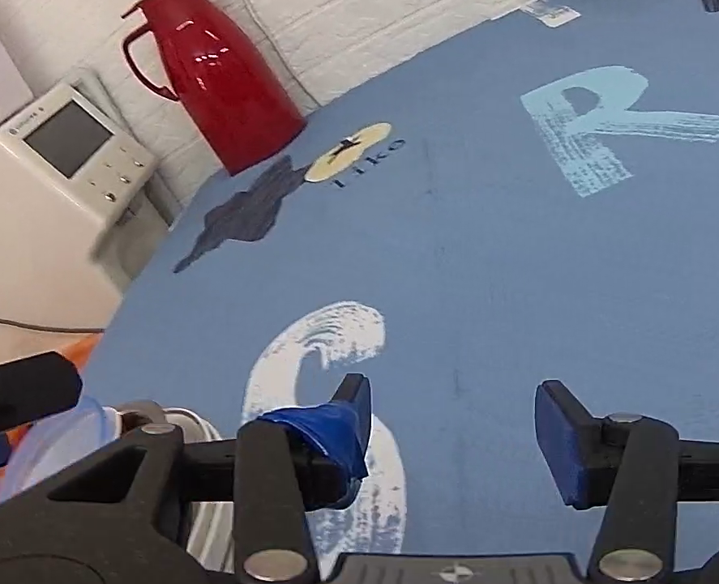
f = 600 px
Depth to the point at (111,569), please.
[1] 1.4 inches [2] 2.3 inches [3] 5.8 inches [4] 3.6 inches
2
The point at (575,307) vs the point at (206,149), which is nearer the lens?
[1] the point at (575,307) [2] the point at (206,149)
1
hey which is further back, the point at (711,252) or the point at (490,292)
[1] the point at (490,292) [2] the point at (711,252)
1
